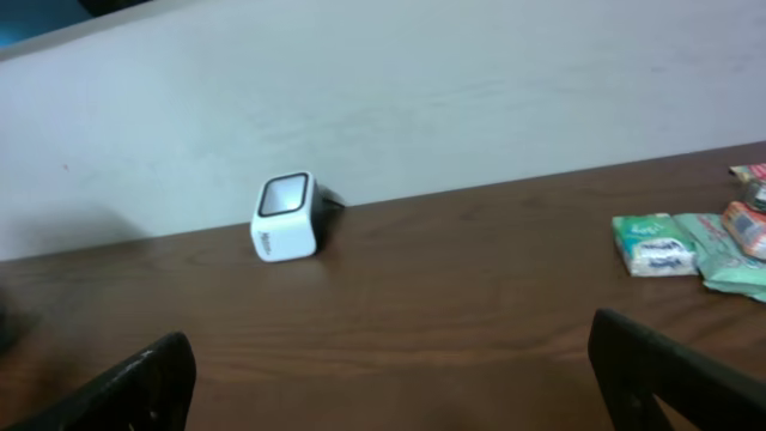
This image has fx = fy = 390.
Prompt: Robot self-check: advance 100 millimeters in gripper direction; still short of the teal packet near x=733, y=271? Return a boolean.
Response: true

Prompt: Where does the teal packet near x=733, y=271 sit, left or right, with respect to the gripper?
Response: right

